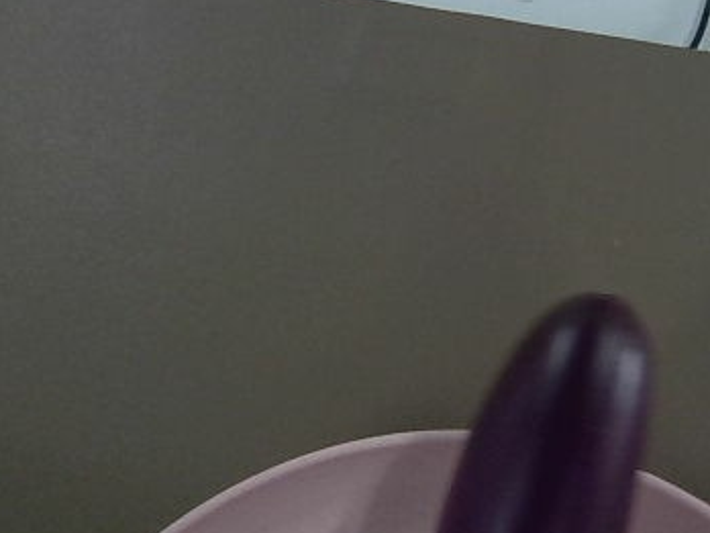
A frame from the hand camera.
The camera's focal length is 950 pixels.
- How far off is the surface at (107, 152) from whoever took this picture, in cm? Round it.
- 32 cm
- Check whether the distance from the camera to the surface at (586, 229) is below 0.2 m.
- Nope
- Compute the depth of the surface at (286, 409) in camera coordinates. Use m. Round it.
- 0.28 m
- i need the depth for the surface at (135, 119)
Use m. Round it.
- 0.32 m
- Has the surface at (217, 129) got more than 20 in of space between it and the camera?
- Nope
